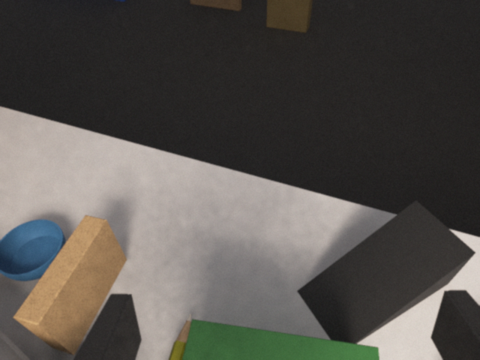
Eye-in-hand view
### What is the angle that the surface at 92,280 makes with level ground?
90°

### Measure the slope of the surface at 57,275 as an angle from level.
0°

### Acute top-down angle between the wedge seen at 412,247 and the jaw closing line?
29°

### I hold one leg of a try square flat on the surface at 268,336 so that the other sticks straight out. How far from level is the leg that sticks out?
90°

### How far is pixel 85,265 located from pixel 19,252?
10.0 centimeters

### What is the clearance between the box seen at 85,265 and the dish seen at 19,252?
2.9 centimeters

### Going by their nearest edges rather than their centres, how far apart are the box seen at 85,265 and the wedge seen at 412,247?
13.7 centimeters

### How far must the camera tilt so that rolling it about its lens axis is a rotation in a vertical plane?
48°

